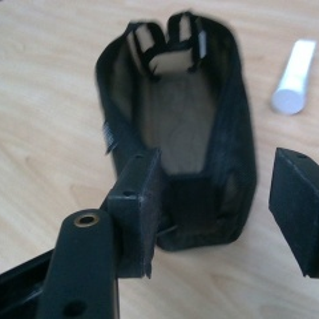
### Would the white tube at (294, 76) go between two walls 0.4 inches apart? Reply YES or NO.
NO.

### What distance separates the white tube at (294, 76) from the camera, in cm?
24.6 centimeters.

